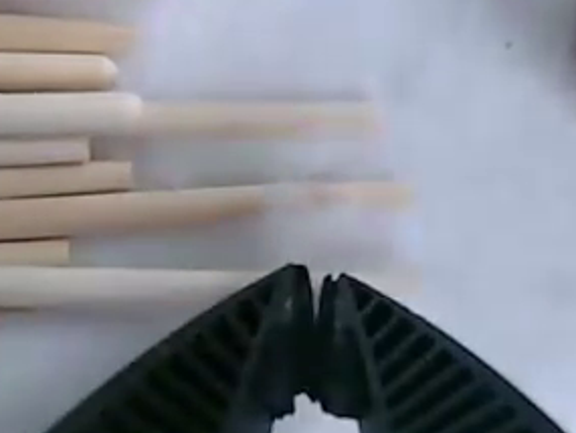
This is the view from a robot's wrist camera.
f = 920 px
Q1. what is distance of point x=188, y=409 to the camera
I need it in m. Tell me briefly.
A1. 0.104 metres.

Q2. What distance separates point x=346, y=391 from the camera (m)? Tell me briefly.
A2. About 0.115 metres.

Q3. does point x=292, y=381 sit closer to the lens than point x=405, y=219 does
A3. Yep.

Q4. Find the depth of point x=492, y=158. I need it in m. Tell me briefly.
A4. The camera is 0.148 metres from point x=492, y=158.

